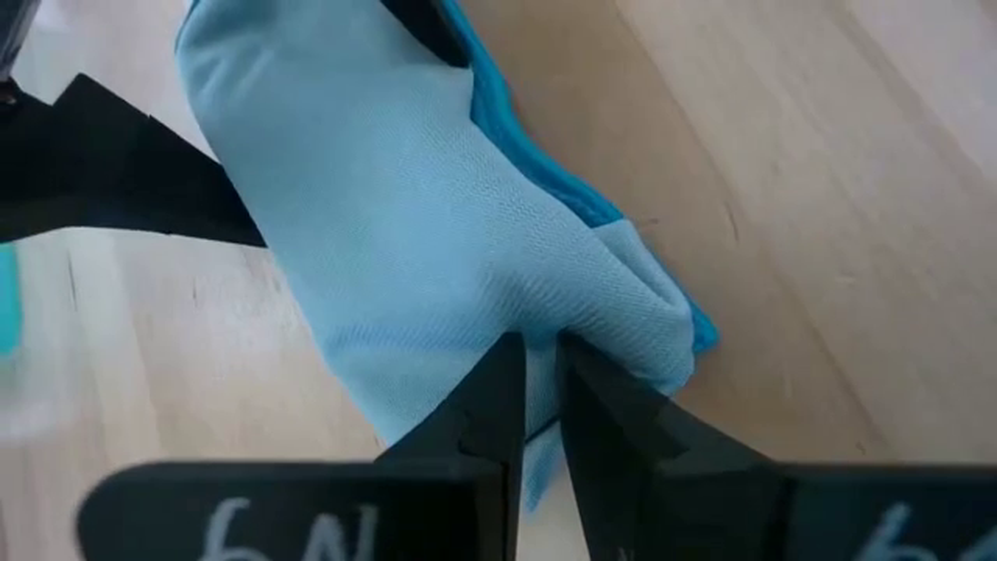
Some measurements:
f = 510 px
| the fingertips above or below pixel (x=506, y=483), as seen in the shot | above |
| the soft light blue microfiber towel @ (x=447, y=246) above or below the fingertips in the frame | above |
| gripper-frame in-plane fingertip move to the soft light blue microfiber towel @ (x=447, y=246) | 2.3 cm to the left and 2.1 cm up |
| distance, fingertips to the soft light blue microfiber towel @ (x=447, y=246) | 3.7 cm |
